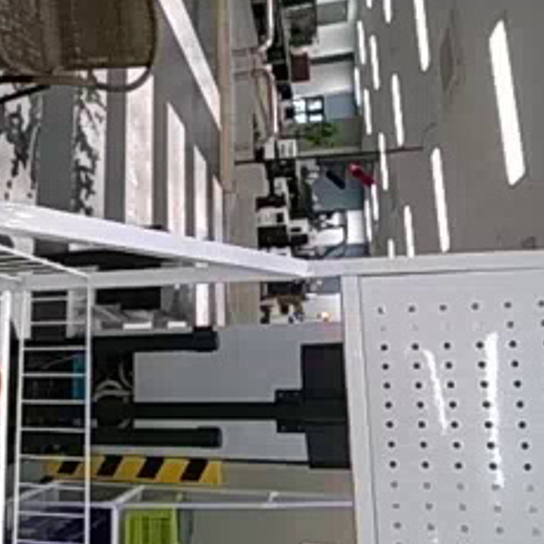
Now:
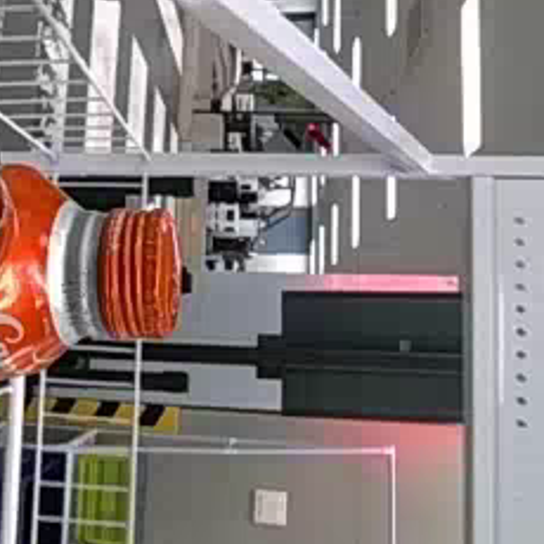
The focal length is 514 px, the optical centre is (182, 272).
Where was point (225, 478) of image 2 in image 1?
[272, 533]
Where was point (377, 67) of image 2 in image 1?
[415, 102]
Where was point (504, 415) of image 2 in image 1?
[379, 477]
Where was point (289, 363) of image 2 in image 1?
[309, 416]
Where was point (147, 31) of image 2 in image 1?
[182, 93]
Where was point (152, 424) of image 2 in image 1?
[196, 479]
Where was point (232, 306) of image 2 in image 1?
[263, 359]
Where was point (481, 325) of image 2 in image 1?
[356, 400]
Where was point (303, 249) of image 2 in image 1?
hidden
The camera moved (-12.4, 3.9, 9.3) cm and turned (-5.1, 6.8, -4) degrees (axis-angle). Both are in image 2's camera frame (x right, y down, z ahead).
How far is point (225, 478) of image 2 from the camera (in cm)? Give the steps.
Match in image 1: (272, 533)
Lens distortion: small
Without the rotation = (272, 533) rotated by (5.1, -6.8, 4) degrees = (192, 478)
Parallax in x = 192 - 225 = -33 px
Pixels from centre = 192 - 182 = 10 px
Depth = (focal length * move right - pixels from centre * move ahead) / parallax = (514 * (-12.4) - 10 * 9.3) / (-33) = (-6373.6 - 93) / (-33) = -6466.6 / (-33) = 196.0 cm
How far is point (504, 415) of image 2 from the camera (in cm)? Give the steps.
Match in image 1: (379, 477)
Lens distortion: small
Without the rotation = (379, 477) rotated by (5.1, -6.8, 4) degrees = (295, 430)
Parallax in x = 295 - 504 = -209 px
Pixels from centre = 295 - 182 = 113 px
Depth = (focal length * move right - pixels from centre * move ahead) / parallax = (514 * (-12.4) - 113 * 9.3) / (-209) = (-6373.6 - 1050.9) / (-209) = -7424.5 / (-209) = 35.5 cm
